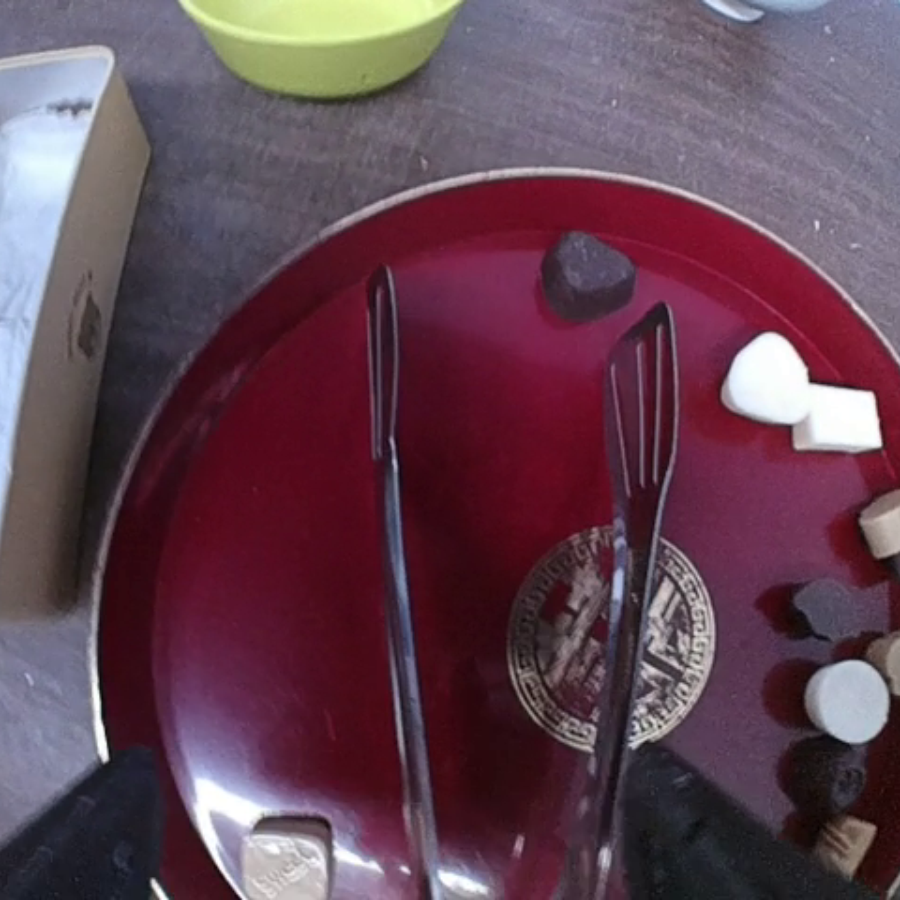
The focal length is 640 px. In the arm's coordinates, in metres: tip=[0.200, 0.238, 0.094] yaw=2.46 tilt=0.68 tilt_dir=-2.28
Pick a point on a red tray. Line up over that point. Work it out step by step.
Red tray: pixel (242, 629)
Going straight down, the gripper lands at: (382, 713)
Offset right in the picture ≈ -0.039 m
Offset up in the picture ≈ 0.025 m
Picture right, in the arm's axes = (cos(yaw), sin(yaw)) = (cos(2.46), sin(2.46)) = (-0.777, 0.630)
Picture up, in the arm's axes = (-sin(yaw), cos(yaw)) = (-0.630, -0.777)
Move = offset right × picture right + offset up × picture up = -0.039 × (-0.777, 0.630) + 0.025 × (-0.630, -0.777) = (0.015, -0.044) m
Target = tip + move = (0.200, 0.238) + (0.015, -0.044) = (0.215, 0.194) m
Distance to move = √(0.015² + (-0.044)²) = 0.046 m
Lined up before moving (within 0.02 m)? 0.046 ≥ 0.02, so no
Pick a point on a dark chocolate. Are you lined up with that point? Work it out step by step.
Dark chocolate: pixel (587, 280)
Going straight down, the gripper lands at: (382, 713)
Offset right in the picture ≈ 0.068 m
Offset up in the picture ≈ 0.129 m
Picture right, in the arm's axes = (cos(yaw), sin(yaw)) = (cos(2.46), sin(2.46)) = (-0.777, 0.630)
Picture up, in the arm's axes = (-sin(yaw), cos(yaw)) = (-0.630, -0.777)
Move = offset right × picture right + offset up × picture up = 0.068 × (-0.777, 0.630) + 0.129 × (-0.630, -0.777) = (-0.134, -0.057) m
Target = tip + move = (0.200, 0.238) + (-0.134, -0.057) = (0.066, 0.181) m
Distance to move = √((-0.134)² + (-0.057)²) = 0.146 m
Lined up (within 0.02 m)? 0.146 ≥ 0.02, so no
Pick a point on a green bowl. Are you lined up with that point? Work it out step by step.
Green bowl: pixel (304, 47)
Going straight down, the gripper lands at: (382, 713)
Offset right in the picture ≈ -0.023 m
Offset up in the picture ≈ 0.199 m
Picture right, in the arm's axes = (cos(yaw), sin(yaw)) = (cos(2.46), sin(2.46)) = (-0.777, 0.630)
Picture up, in the arm's axes = (-sin(yaw), cos(yaw)) = (-0.630, -0.777)
Move = offset right × picture right + offset up × picture up = -0.023 × (-0.777, 0.630) + 0.199 × (-0.630, -0.777) = (-0.107, -0.169) m
Target = tip + move = (0.200, 0.238) + (-0.107, -0.169) = (0.093, 0.069) m
Distance to move = √((-0.107)² + (-0.169)²) = 0.200 m
Lined up (within 0.02 m)? 0.200 ≥ 0.02, so no
